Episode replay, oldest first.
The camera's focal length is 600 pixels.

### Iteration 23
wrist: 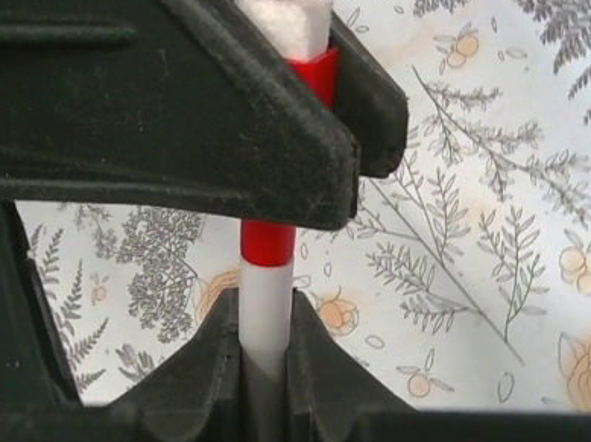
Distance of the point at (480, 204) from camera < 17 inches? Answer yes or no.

yes

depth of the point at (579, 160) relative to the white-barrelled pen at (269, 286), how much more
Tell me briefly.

5.3 inches behind.

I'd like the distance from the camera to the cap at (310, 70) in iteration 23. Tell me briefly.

I'd estimate 3.3 inches.

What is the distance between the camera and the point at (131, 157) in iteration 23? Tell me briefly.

It's 3.3 inches away.


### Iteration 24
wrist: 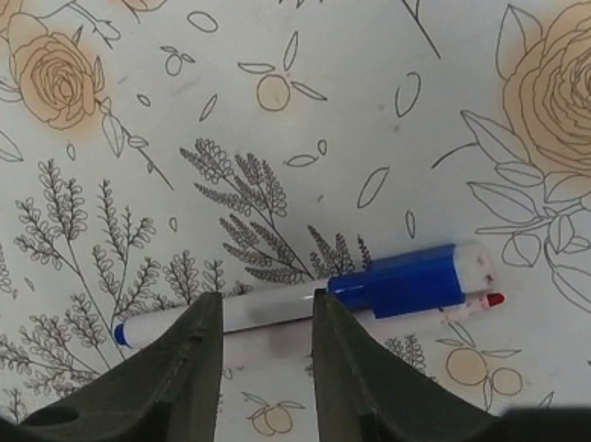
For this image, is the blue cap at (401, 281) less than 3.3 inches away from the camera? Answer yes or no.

no


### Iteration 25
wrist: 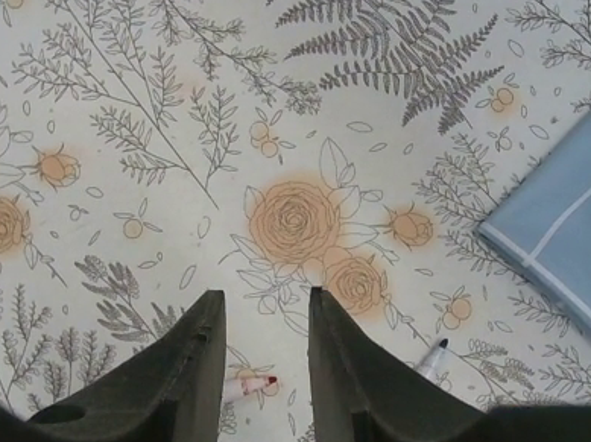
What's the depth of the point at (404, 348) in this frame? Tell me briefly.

About 11.0 inches from the camera.


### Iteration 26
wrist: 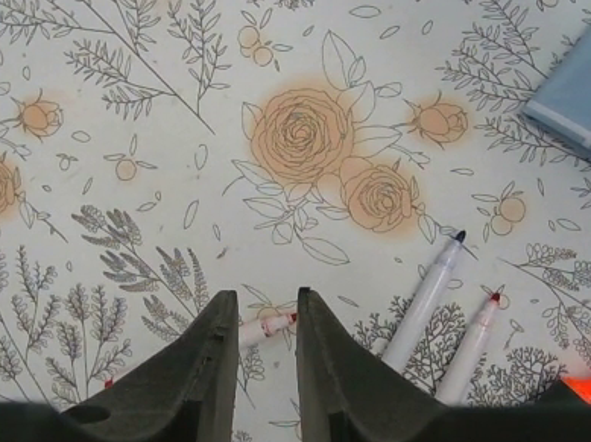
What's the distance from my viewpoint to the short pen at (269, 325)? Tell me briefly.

Close to 9.3 inches.

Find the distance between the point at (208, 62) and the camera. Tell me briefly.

10.0 inches, roughly.

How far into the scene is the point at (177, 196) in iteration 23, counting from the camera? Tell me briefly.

Somewhere near 3.3 inches.

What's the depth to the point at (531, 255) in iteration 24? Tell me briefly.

Roughly 5.8 inches.

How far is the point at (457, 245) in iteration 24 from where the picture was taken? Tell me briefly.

6.0 inches, roughly.

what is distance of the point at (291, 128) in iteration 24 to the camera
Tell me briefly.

I'd say 6.1 inches.

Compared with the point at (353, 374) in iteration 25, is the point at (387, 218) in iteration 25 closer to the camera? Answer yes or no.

no

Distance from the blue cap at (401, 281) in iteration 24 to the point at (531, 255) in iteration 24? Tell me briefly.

About 1.3 inches apart.

